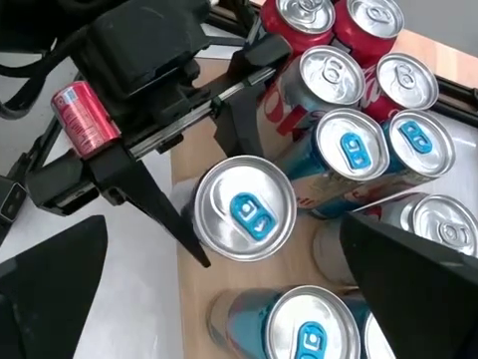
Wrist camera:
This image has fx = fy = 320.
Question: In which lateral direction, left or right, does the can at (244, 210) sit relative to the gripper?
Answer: right

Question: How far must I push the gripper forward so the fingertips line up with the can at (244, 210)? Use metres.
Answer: 0.048 m

